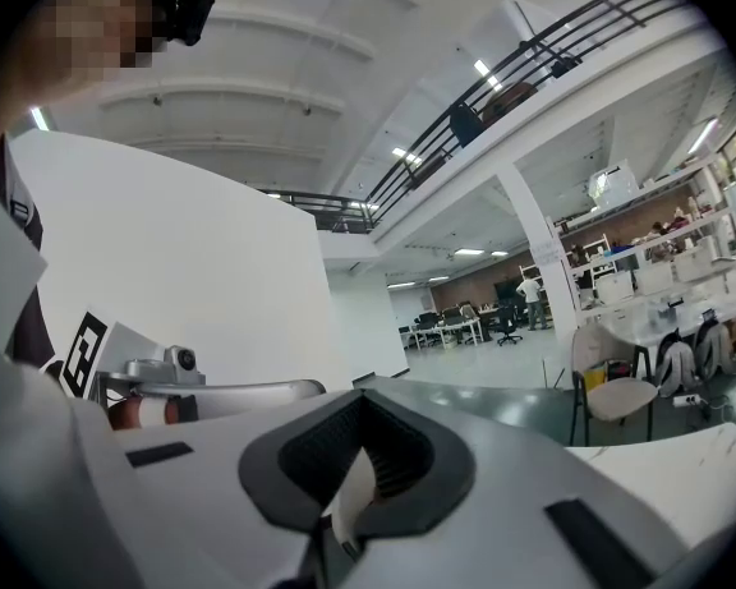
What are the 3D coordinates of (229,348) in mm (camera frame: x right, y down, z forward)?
(-571, 218, 679)

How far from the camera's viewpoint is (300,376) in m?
0.86

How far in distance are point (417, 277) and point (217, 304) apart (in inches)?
189.72

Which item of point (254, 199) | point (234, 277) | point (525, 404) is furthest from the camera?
point (525, 404)

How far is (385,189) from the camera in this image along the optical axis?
3.23 meters

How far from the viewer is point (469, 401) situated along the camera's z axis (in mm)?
1972

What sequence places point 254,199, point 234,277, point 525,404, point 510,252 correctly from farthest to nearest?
point 510,252 > point 525,404 > point 254,199 > point 234,277

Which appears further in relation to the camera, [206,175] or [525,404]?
[525,404]

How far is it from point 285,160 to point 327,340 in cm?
488.2

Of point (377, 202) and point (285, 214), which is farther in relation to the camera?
point (377, 202)

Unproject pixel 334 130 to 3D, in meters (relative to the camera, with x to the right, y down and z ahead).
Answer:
(-0.738, -3.579, 3.472)

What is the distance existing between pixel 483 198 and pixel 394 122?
248.9cm

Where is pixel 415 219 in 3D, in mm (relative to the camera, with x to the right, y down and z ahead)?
(681, -1078, 2614)

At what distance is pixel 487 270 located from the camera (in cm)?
514.2

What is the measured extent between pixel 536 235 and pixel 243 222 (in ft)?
7.55

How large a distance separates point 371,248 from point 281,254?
2.45 meters

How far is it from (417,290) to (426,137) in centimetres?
387.8

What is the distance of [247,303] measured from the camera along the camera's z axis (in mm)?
797

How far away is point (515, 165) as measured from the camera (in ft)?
4.80

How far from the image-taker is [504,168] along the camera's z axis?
59.81 inches

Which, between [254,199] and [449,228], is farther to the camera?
[449,228]

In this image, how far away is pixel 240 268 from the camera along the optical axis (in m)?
0.82

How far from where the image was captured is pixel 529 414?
1255 mm
